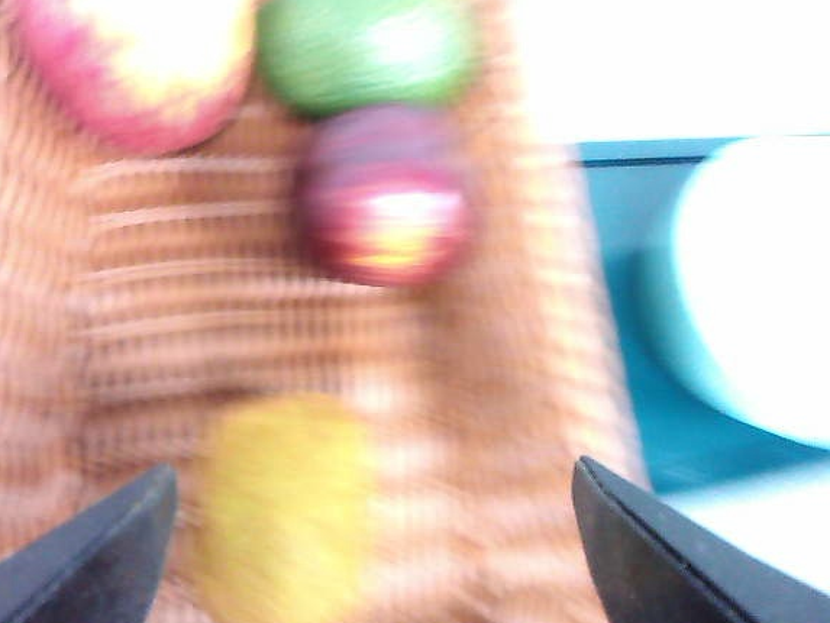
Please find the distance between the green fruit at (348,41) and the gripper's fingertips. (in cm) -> 15.3 cm
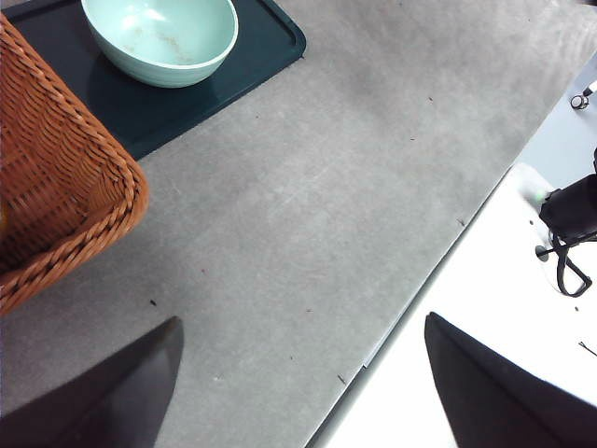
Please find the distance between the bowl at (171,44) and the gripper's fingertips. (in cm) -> 36.1 cm
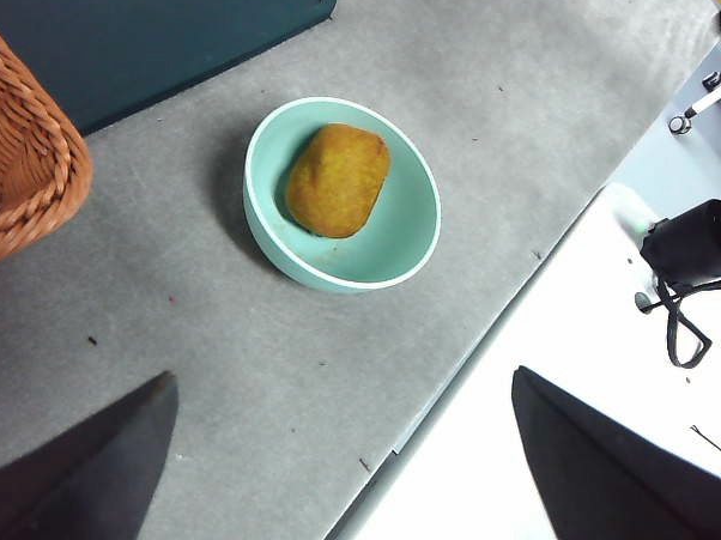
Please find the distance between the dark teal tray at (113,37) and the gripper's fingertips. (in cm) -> 30.4 cm
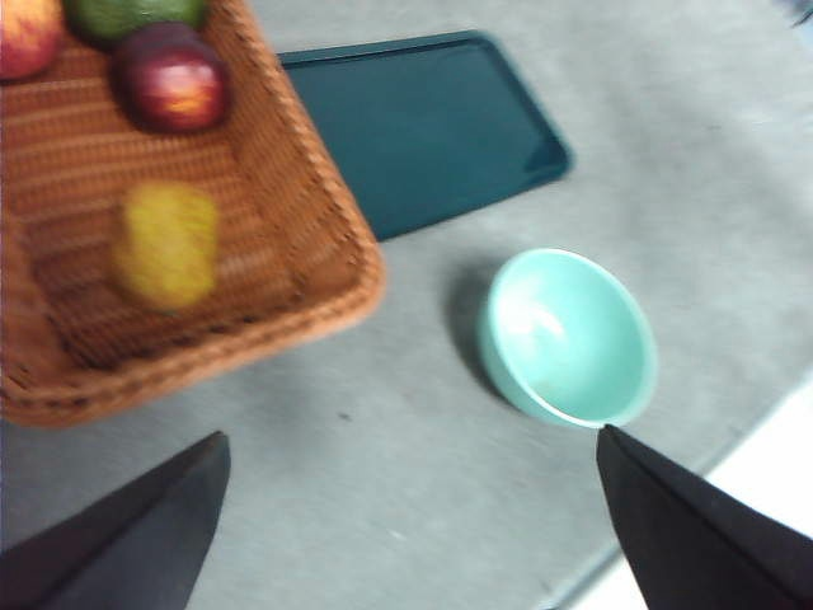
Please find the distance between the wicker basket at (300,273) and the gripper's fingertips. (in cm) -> 24.7 cm
